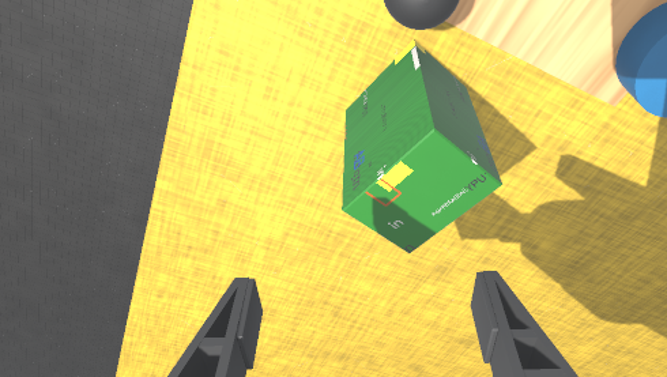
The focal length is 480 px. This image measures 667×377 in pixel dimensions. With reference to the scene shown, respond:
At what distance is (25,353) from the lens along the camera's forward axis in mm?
1795

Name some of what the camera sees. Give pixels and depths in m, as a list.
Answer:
- box [414, 151]: 0.207 m

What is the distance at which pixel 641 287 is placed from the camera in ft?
1.33

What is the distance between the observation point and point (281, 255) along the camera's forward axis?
1.298 ft

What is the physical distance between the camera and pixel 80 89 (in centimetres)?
111.1

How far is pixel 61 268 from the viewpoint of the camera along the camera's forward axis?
58.86 inches

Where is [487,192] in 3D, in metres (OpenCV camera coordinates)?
(0.073, 0.002, 0.219)

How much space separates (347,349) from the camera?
47.8 centimetres

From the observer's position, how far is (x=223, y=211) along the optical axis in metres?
0.37

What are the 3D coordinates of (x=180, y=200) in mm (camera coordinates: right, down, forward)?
(-113, 10, 363)

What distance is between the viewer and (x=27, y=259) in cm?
147.4
